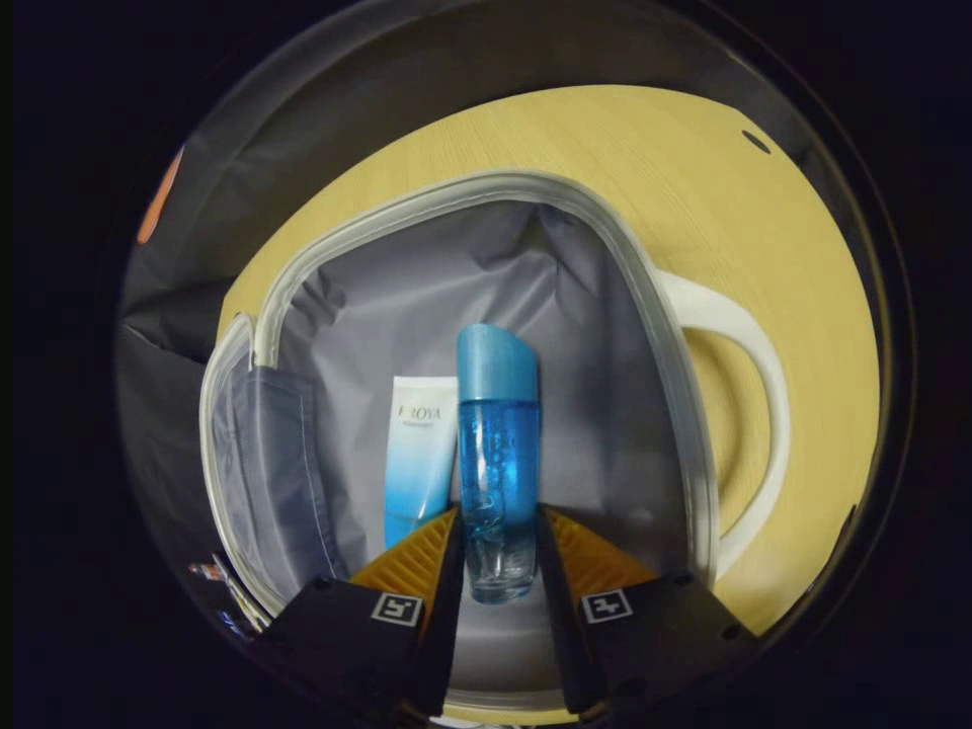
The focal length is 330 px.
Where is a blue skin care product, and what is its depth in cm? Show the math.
Position in the image: (496, 357)
Opposite edges: (460, 464), (538, 462)
Size in pixels = √((538 - 460)² + (464 - 462)²) = 78 px
Physical size ≈ 4.0 cm
Distance = focal length · physical size / size in pixels = 330 · 4.0 / 78 = 16.9 cm
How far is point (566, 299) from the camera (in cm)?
17.9
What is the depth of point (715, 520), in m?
0.093
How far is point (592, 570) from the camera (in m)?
0.095
